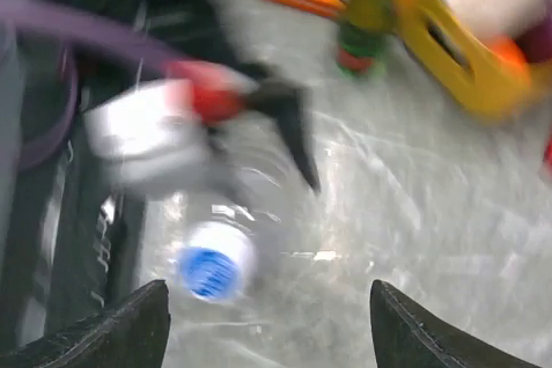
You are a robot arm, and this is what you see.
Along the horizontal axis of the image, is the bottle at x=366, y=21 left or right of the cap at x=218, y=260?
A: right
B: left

A

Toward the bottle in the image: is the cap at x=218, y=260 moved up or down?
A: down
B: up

B

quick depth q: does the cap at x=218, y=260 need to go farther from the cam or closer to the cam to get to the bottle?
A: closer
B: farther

B

